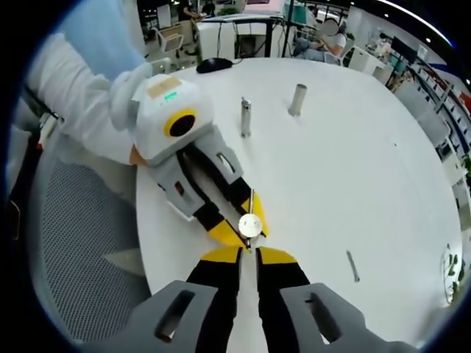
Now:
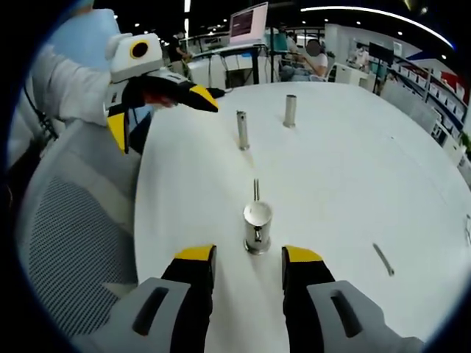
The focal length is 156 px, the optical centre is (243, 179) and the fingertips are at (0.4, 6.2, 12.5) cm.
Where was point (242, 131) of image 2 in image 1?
[245, 120]
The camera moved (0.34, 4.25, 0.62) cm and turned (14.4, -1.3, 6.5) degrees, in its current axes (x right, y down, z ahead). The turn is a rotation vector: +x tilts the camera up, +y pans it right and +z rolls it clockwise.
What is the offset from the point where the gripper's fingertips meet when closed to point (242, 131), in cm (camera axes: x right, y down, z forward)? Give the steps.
Same point in image 1: (245, 120)
Lens distortion: small
Corrected for the turn = (245, 120) rotated by (-14.4, 1.3, -6.5) degrees = (244, 162)
Parallax in y = 162 - 131 = 31 px
Pixels from centre = 162 - 179 = -17 px
Depth = (focal length · move down - pixels from centre · move ahead) / parallax = (156 · 4.25 - (-17) · 0.62) / 31 = (663 - (-10.54)) / 31 = 673.54 / 31 = 21.7 cm
Right of the camera ≈ -0.1 cm
Down from the camera ≈ -6.9 cm
From the fingertips = (right, down, depth) - fingertips = (-0.1, -6.9, 21.7) - (0.4, 6.2, 12.5) = (-0.5, -13.1, 9.2) cm
Between the fingers? no
